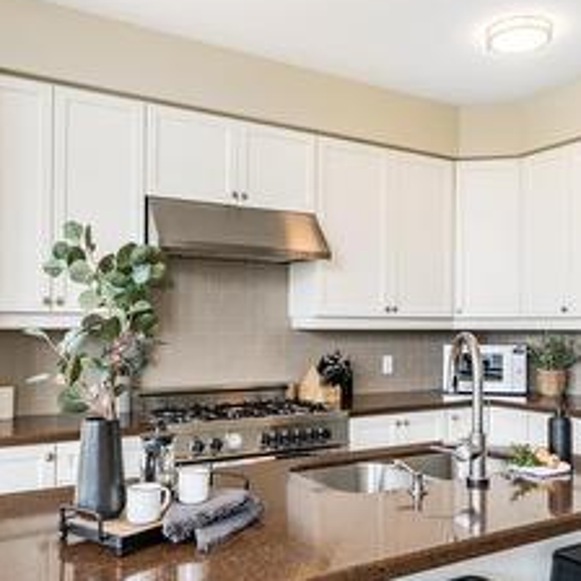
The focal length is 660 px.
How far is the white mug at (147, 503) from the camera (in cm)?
138.4
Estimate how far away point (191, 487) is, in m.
1.520
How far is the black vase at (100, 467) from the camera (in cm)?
139.8
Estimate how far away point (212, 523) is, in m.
1.394
